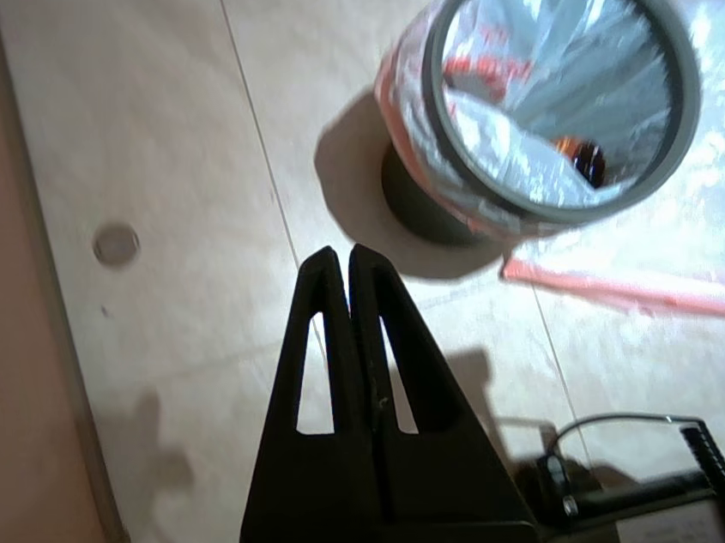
the floor drain width, estimated:
2 in
depth to the floor drain:
29 in
